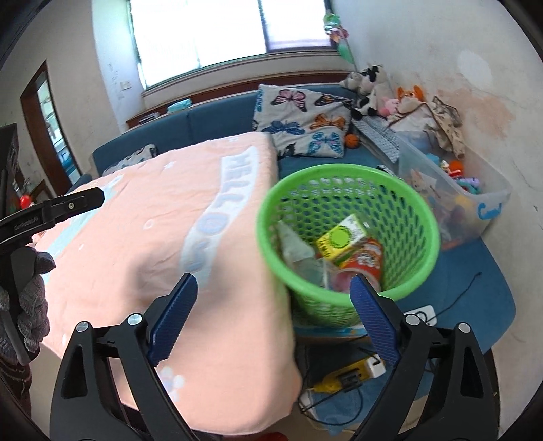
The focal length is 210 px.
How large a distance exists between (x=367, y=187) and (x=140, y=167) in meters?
0.69

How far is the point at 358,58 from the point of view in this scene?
1.14 metres

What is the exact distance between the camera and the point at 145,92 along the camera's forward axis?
5.260 ft

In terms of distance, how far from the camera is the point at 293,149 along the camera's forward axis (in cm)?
110.6

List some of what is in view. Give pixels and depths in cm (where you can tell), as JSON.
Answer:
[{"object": "red cup", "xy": [368, 260], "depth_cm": 33.4}, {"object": "yellow carton", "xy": [341, 239], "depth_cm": 38.1}, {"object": "peach blanket", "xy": [190, 258], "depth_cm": 27.7}, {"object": "clear wrapper", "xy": [295, 251]}]

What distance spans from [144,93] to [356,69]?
205.2 cm

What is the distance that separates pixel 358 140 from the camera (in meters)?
1.11

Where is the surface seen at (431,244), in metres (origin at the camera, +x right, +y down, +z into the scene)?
(0.209, 0.034, 0.217)

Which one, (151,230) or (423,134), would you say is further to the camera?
(423,134)

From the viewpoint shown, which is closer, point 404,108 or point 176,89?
point 404,108

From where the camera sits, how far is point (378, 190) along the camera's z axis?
35.0 cm

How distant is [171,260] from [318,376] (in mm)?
394

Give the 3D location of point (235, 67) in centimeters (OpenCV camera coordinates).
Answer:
(-35.9, -141.6, 156.4)

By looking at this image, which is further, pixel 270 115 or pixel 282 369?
pixel 270 115

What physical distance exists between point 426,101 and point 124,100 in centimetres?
227.8

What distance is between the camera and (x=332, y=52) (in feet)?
4.81

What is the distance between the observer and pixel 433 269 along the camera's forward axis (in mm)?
475

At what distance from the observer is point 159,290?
0.24 meters
